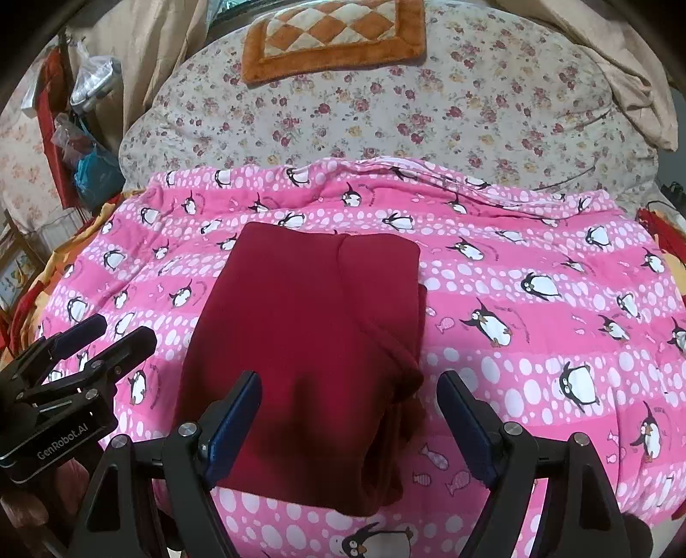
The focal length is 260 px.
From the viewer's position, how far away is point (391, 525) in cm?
13.6

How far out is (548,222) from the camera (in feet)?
1.174

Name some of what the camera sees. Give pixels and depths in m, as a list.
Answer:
- red garment (309,335): 0.173 m
- penguin blanket (535,326): 0.219 m

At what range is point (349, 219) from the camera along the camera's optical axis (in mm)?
426

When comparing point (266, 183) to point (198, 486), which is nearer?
point (198, 486)

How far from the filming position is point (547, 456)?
0.054m

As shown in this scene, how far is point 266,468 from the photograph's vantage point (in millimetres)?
130

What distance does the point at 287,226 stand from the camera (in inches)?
17.46

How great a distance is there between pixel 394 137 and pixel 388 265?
1.145 ft

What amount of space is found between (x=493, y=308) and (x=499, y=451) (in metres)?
0.215

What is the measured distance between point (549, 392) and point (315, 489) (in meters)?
0.203

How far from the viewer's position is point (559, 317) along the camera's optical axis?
0.716 ft

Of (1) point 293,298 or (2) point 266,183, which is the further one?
(2) point 266,183

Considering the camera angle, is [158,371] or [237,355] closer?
[237,355]

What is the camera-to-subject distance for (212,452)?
0.063 m

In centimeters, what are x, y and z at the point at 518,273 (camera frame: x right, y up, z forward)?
(21.9, 3.9, 28.2)

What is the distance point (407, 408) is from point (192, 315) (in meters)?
0.262

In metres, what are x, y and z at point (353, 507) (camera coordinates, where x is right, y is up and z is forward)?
(0.004, -0.102, 0.105)
